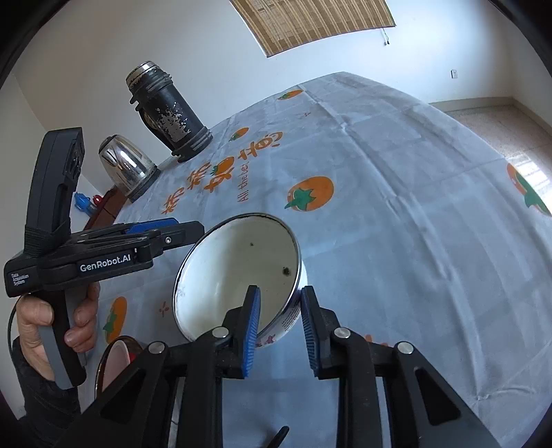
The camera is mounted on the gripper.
foreground pick, the point at (x=311, y=80) vs the point at (x=433, y=169): The point at (x=433, y=169).
spatial distance the shiny kettle seen at (x=126, y=165) to the black flask seen at (x=169, y=110): 26 centimetres.
closer to viewer the black flask seen at (x=169, y=110) vs the shiny kettle seen at (x=126, y=165): The black flask.
distance camera to the white enamel bowl seen at (x=238, y=272): 17 centimetres.
further back: the point at (x=426, y=333) or the tablecloth seen at (x=397, y=214): The tablecloth seen at (x=397, y=214).
the point at (x=297, y=95) ↔ the tablecloth seen at (x=397, y=214) distance: 51 centimetres.
